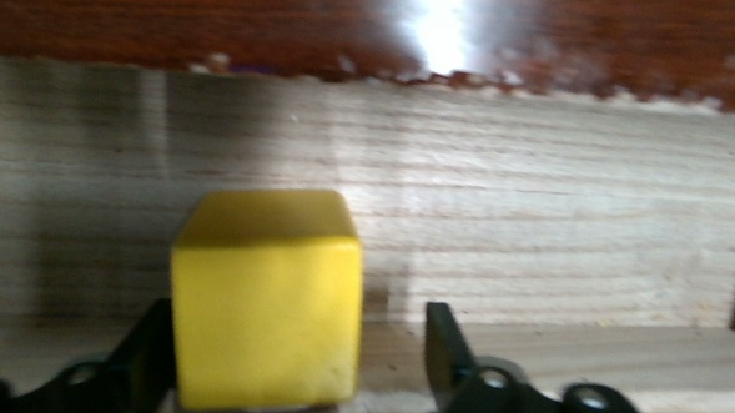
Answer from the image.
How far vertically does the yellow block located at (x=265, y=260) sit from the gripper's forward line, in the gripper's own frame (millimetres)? 35 up
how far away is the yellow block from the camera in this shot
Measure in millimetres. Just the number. 122
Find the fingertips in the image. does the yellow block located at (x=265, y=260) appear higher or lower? higher
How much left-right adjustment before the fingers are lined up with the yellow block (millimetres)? 8 to the left
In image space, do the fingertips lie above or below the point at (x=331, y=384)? above
